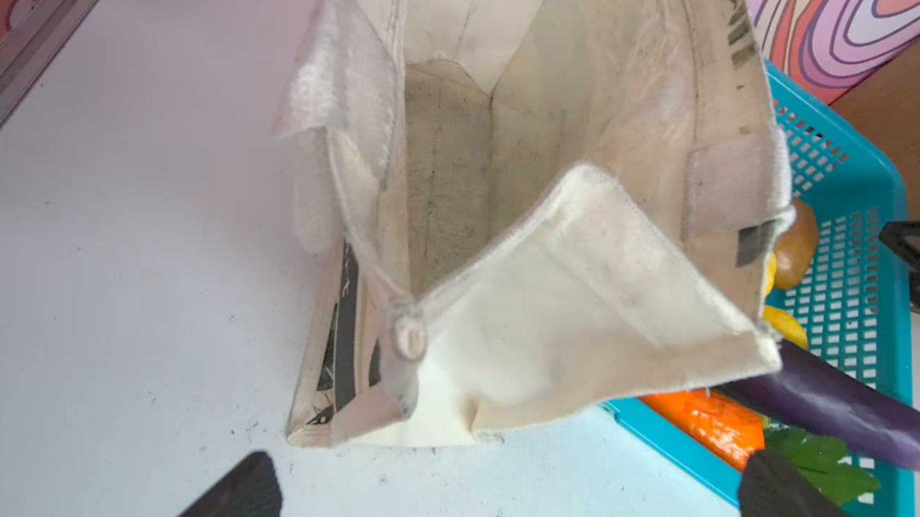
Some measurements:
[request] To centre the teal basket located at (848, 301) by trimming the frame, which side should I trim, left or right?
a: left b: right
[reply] a: left
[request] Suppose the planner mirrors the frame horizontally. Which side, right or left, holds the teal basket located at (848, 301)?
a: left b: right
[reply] a: left
